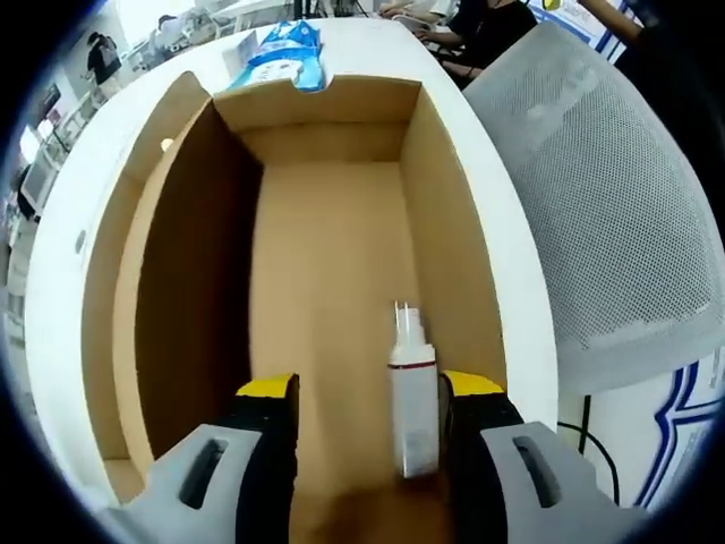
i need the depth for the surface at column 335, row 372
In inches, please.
5.9 inches
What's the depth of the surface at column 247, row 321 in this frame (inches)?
6.0 inches
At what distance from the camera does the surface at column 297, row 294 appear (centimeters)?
16.3 centimeters
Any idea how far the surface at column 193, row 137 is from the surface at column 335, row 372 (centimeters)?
18.1 centimeters
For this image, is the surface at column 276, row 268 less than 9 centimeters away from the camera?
Nope
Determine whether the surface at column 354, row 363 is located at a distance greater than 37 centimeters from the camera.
Nope
